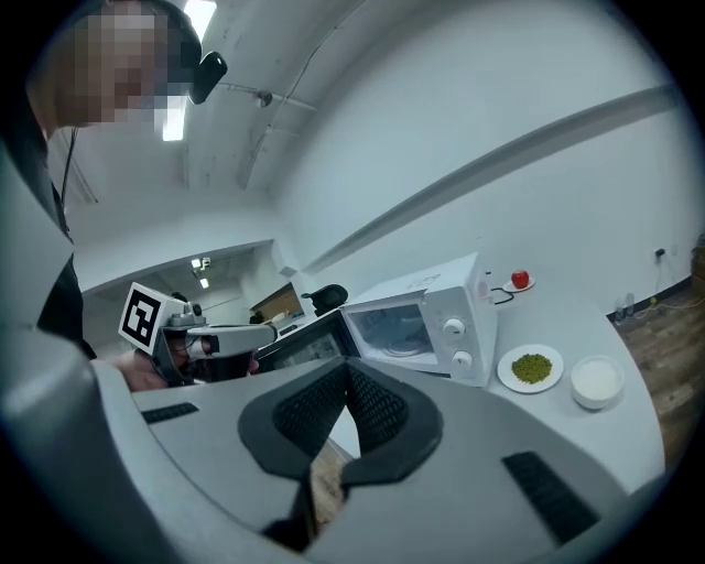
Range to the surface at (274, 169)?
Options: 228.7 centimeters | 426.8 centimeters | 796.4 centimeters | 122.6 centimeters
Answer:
228.7 centimeters
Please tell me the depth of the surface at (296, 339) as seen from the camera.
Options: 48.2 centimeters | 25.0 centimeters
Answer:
48.2 centimeters
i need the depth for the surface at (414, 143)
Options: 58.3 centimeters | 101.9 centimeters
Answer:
101.9 centimeters
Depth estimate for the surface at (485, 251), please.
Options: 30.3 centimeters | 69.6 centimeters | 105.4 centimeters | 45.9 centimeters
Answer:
105.4 centimeters
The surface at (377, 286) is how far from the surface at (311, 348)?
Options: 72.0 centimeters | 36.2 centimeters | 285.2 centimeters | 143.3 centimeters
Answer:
36.2 centimeters
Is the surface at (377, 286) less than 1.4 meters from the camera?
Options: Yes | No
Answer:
Yes
